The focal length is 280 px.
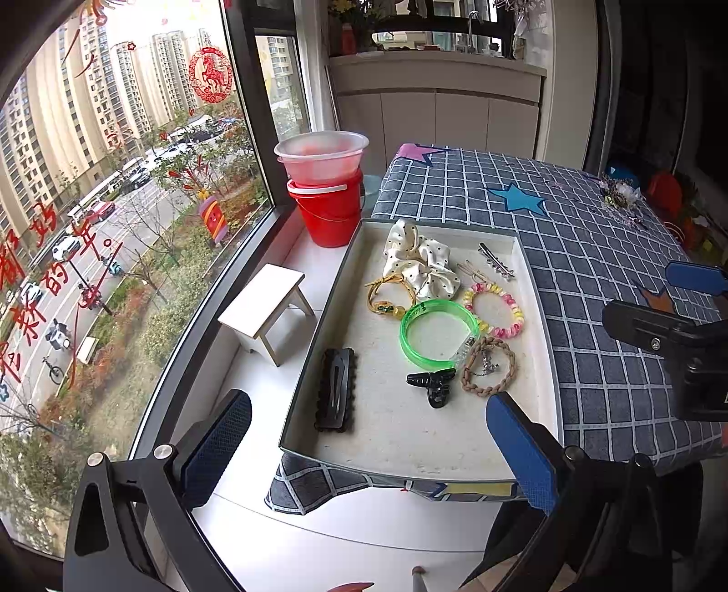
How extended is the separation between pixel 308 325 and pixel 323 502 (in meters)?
0.804

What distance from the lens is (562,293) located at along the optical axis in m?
0.289

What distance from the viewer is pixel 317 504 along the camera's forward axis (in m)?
0.234

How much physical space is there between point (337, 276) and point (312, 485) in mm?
212

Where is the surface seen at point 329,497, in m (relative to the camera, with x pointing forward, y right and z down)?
(0.244, -0.039, 0.192)

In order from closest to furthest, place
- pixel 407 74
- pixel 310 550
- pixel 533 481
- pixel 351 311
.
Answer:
pixel 533 481 → pixel 351 311 → pixel 310 550 → pixel 407 74

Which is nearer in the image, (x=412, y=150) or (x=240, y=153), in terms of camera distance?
(x=412, y=150)

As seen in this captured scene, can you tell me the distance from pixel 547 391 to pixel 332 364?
192 millimetres

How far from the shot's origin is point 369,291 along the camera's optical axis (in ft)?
0.988

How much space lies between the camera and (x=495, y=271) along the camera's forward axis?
1.038 ft

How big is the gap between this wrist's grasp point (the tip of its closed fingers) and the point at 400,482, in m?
0.102

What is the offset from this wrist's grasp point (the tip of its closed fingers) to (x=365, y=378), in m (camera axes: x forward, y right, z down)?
(0.113, -0.002, 0.024)

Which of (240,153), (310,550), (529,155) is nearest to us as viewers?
(310,550)

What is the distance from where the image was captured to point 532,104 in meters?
0.991

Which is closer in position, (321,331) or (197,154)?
(321,331)

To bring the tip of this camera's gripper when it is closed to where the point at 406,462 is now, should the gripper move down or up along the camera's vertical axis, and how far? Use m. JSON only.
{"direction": "down", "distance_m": 0.082}

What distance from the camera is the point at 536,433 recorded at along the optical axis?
72mm

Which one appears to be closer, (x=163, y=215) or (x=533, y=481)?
(x=533, y=481)

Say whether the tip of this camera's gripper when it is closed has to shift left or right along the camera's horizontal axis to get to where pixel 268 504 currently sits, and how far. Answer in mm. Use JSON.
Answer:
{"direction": "left", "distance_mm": 107}

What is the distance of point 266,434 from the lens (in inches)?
29.95

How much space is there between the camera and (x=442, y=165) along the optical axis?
21.67 inches

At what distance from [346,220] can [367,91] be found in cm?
76.8

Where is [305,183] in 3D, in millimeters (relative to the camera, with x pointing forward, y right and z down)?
(1048, -254, -523)

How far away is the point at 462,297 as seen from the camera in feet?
0.958

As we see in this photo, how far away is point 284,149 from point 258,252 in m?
0.468

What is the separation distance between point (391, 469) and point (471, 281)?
0.722ft

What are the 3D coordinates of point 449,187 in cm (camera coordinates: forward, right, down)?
(47.5, 15.4, -23.2)
